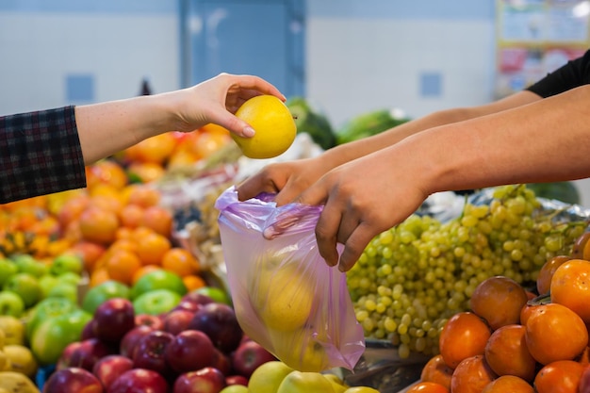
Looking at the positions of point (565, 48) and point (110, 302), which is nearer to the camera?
point (110, 302)

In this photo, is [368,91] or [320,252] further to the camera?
[368,91]

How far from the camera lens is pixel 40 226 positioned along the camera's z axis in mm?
3199

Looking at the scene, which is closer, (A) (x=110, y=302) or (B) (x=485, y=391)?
(B) (x=485, y=391)

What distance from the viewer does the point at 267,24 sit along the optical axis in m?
6.12

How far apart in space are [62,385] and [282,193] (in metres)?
0.68

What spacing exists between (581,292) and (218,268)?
1.52 meters

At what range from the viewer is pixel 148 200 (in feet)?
10.1

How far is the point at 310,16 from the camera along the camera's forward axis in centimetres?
604

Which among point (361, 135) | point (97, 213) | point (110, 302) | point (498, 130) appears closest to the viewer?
point (498, 130)

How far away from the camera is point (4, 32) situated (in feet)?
19.0

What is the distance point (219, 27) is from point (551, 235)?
511cm

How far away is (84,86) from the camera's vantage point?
19.6 ft

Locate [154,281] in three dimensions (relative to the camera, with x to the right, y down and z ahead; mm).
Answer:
(-473, 285, 2264)

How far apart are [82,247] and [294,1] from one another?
3.94m

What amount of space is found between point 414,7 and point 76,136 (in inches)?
208

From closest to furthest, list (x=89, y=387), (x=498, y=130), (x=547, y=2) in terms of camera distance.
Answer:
(x=498, y=130) < (x=89, y=387) < (x=547, y=2)

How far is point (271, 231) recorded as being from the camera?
1.12 m

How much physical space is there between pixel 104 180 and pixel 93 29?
8.94 feet

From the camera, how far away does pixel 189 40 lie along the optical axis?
6.09 meters

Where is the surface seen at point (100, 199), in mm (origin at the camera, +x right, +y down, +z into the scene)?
(-894, 13, 3098)

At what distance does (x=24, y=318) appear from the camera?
2246 millimetres

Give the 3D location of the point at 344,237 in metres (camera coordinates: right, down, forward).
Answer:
(0.07, 0.06, 0.94)
